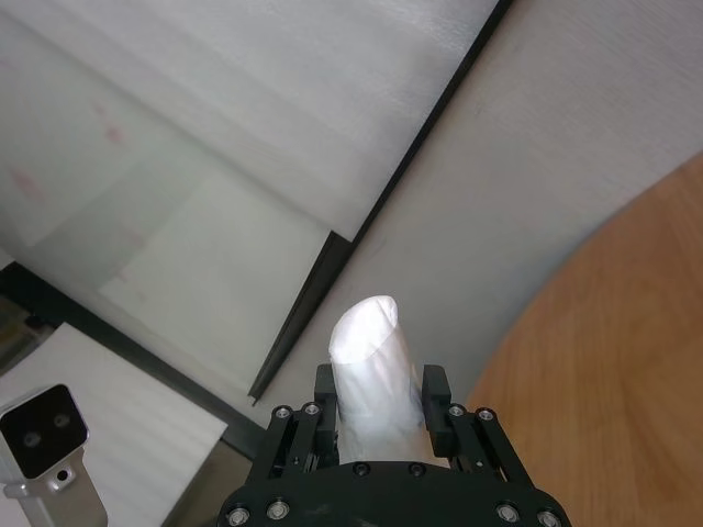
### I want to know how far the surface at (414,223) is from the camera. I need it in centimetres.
roughly 68 cm

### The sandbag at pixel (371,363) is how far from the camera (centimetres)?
roughly 14 cm

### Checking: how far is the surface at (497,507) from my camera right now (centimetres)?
roughly 10 cm

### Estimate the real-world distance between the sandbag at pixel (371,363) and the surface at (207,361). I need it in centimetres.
roughly 185 cm

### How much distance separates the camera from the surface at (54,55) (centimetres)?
roughly 81 cm

